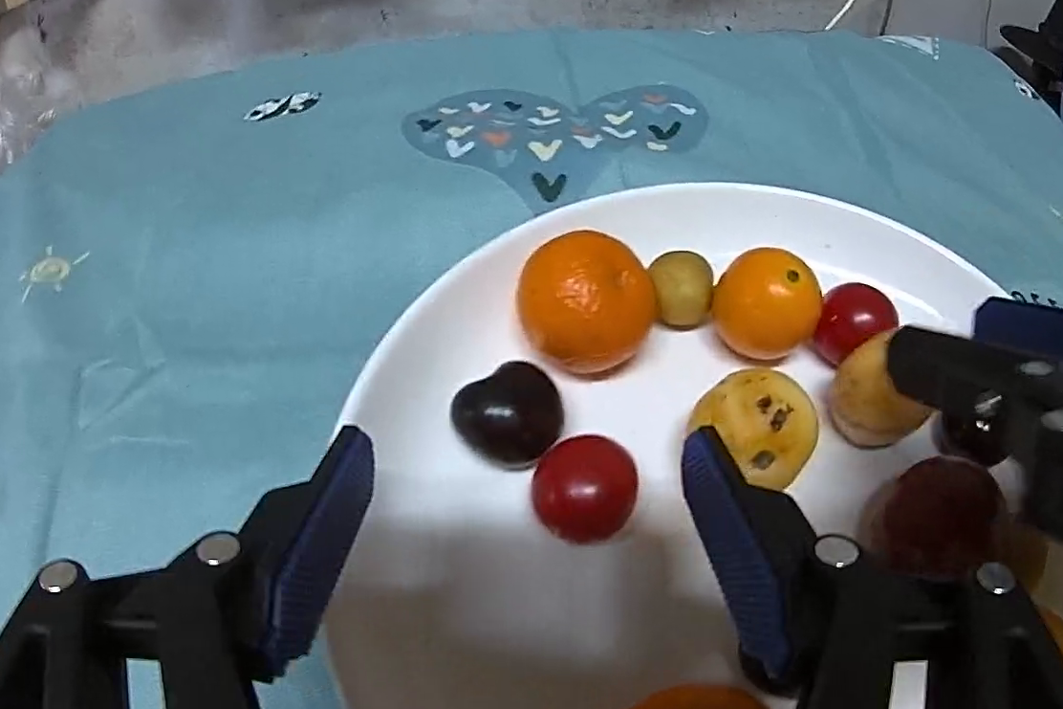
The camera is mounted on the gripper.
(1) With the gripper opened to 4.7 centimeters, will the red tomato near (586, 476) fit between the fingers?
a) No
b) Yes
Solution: b
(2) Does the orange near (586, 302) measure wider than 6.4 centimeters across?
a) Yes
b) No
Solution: b
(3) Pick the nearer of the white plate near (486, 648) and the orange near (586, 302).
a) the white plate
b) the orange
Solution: a
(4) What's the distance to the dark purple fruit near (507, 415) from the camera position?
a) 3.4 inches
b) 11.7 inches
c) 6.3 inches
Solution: c
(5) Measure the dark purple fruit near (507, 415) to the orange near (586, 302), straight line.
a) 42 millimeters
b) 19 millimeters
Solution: a
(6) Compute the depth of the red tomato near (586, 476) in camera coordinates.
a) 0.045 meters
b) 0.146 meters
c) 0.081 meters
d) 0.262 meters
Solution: b
